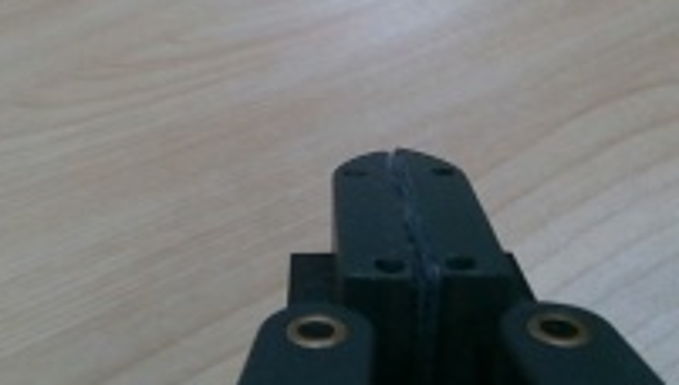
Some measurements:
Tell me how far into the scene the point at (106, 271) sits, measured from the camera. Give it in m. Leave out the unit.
0.194
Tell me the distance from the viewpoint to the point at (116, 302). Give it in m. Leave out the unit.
0.189
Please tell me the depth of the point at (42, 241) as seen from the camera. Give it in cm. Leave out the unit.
20.0
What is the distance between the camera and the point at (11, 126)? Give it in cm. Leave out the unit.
22.5
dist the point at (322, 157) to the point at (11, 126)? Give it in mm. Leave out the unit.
99
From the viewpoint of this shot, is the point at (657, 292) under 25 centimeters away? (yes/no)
yes
